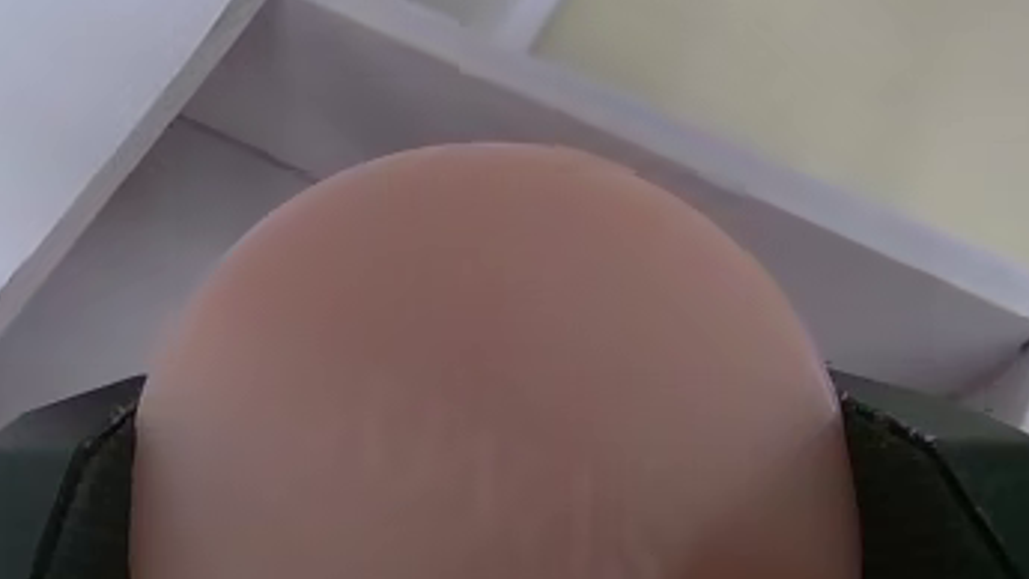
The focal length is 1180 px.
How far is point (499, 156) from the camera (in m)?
0.087
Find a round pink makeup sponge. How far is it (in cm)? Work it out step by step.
Pixel: (499, 541)
Opposite edges: (135, 519), (854, 519)
Size in the image = 854 - 135 = 719 px
Real size: about 5.0 cm
Depth = focal length * real size / size in the image = 1180 * 5.0 / 719 = 8.2 cm
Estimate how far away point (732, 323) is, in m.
0.082
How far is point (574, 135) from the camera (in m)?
0.129
